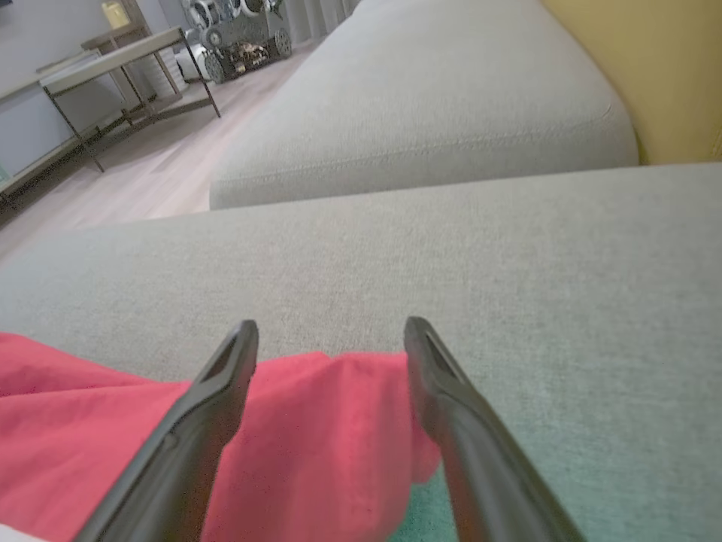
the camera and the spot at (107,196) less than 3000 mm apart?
Yep

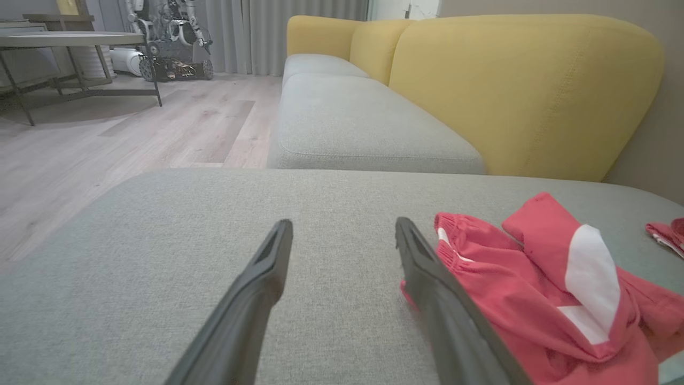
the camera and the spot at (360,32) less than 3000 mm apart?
Yep

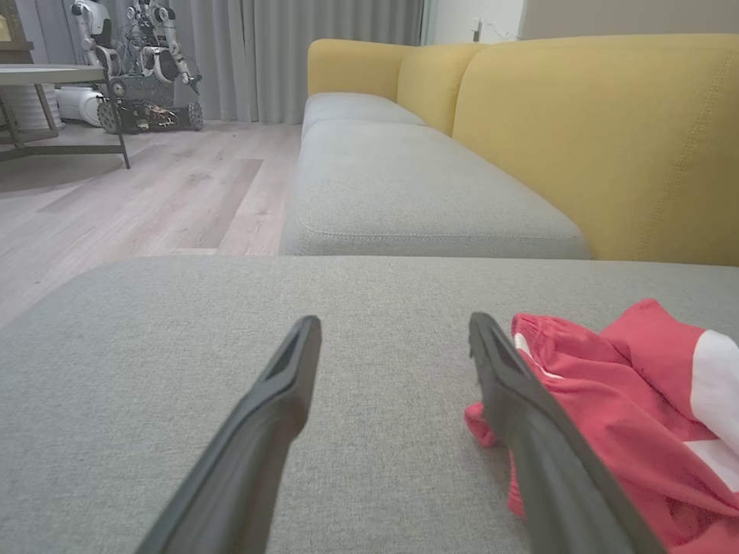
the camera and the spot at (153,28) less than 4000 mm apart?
Yep

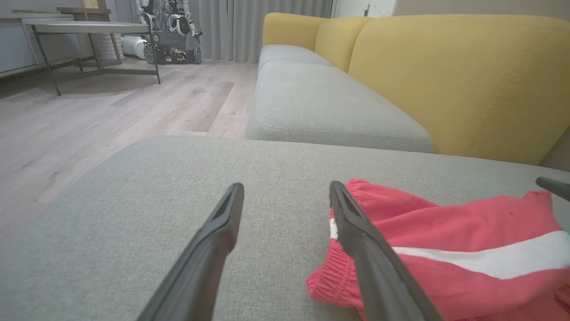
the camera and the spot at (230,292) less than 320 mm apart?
Yep

